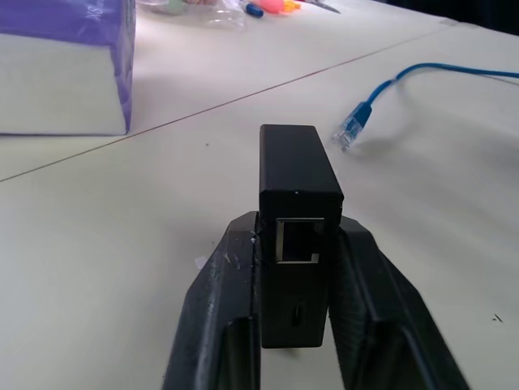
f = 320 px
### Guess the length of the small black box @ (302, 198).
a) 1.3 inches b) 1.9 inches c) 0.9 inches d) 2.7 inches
d) 2.7 inches

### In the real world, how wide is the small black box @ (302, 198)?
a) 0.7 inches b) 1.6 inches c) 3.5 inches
a) 0.7 inches

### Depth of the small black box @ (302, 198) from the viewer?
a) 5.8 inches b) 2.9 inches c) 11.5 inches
b) 2.9 inches

